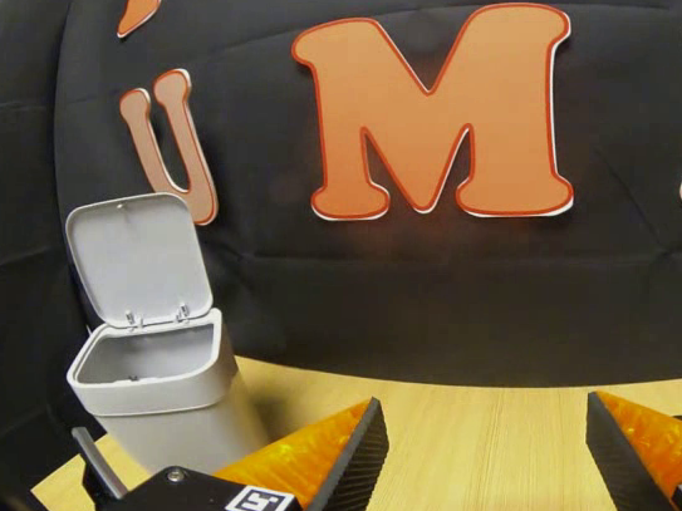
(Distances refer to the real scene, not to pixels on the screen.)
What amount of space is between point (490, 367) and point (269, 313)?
416 millimetres

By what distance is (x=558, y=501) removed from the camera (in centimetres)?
43.0

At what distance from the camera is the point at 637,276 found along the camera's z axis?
46.5cm

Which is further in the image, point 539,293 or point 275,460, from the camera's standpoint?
point 539,293

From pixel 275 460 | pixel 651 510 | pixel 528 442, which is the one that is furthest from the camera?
pixel 528 442

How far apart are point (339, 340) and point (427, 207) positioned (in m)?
0.333

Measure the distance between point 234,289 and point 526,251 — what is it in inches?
21.19

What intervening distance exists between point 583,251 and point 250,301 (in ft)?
1.942

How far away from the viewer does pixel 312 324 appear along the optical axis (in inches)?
29.09

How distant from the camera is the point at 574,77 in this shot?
1.284ft

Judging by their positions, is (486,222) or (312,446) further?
(486,222)

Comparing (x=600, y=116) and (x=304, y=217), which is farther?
(x=304, y=217)

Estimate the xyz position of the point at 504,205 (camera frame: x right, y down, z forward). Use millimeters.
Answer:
(215, -75, 504)

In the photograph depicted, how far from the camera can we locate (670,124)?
0.358 m

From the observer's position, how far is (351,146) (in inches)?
22.07

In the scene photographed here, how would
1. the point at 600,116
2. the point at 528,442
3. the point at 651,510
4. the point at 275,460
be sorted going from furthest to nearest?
the point at 528,442, the point at 600,116, the point at 275,460, the point at 651,510

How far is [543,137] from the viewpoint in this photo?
1.453 feet

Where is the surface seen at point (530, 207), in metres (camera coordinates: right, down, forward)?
(0.248, -0.071, 0.491)

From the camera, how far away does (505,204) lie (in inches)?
19.77

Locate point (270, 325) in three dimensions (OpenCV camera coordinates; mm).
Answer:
(-143, 154, 782)

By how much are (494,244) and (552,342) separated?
21.5 cm

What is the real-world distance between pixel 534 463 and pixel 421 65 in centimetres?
69.2

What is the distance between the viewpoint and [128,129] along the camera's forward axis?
2.362ft
